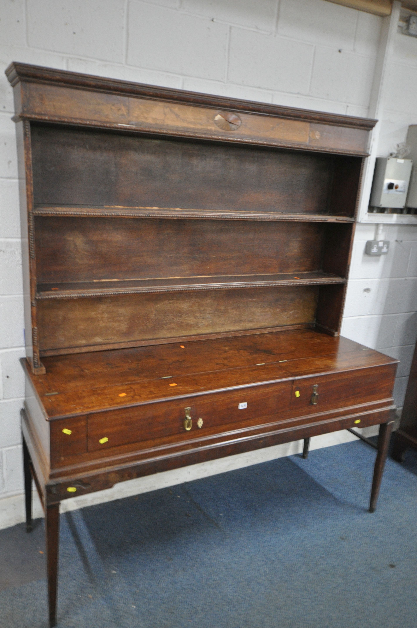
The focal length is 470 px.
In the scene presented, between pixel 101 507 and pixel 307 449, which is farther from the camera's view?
pixel 307 449

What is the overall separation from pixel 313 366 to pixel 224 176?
0.95m

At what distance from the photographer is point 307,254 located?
249 cm

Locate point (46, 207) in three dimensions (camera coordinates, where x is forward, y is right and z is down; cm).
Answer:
(177, -60, -40)

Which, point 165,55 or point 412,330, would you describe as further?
point 412,330

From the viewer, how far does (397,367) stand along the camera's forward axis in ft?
8.24

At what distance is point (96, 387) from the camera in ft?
5.65

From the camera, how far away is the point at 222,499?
2467 millimetres

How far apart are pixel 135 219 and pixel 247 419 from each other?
37.9 inches

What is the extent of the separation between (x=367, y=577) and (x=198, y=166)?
1925mm

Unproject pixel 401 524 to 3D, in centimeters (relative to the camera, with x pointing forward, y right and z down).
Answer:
(236, 96, 105)

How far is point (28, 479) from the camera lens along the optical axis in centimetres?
205

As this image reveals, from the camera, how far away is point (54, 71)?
1540 millimetres

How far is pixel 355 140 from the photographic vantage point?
220 centimetres

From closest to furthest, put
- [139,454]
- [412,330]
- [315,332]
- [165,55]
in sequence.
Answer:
[139,454] → [165,55] → [315,332] → [412,330]

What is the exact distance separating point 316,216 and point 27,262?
1284 millimetres

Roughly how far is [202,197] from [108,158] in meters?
0.46

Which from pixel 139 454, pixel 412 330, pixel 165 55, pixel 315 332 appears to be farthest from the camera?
pixel 412 330

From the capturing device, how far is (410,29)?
2.52 m

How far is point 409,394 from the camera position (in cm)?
298

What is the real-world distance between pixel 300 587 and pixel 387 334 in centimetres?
167

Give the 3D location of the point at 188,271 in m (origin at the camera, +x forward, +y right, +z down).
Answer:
(2.21, -0.09, -0.20)

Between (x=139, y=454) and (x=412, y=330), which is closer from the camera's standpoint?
(x=139, y=454)
